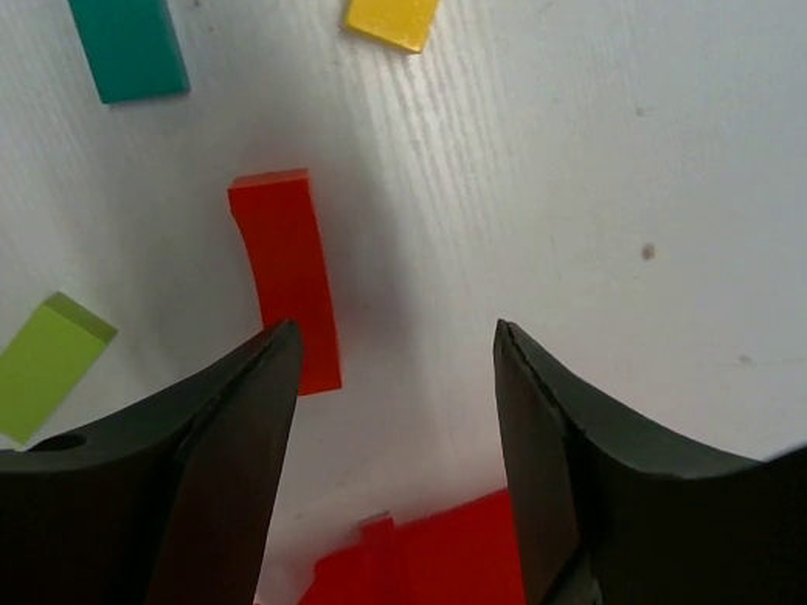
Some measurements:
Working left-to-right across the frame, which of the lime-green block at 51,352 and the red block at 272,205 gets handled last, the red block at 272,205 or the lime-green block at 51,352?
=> The red block.
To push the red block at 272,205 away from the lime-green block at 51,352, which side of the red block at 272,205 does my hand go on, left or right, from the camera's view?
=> Left.
